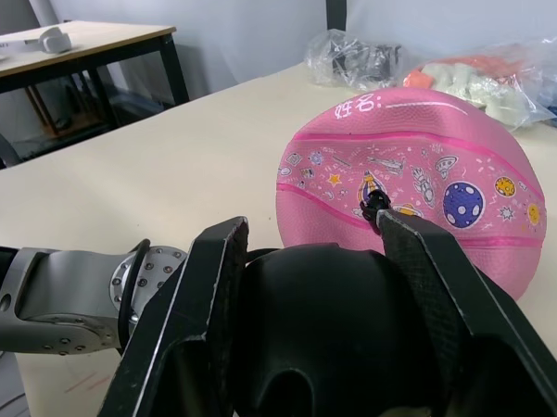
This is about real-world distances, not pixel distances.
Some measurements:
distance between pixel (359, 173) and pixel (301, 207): 1.8 in.
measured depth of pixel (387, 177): 9.3 in.
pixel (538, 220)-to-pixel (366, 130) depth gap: 1.5 in.
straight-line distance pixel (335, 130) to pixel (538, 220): 5.3 in.
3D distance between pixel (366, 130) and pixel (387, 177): 1.4 in.
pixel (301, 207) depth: 9.8 in.
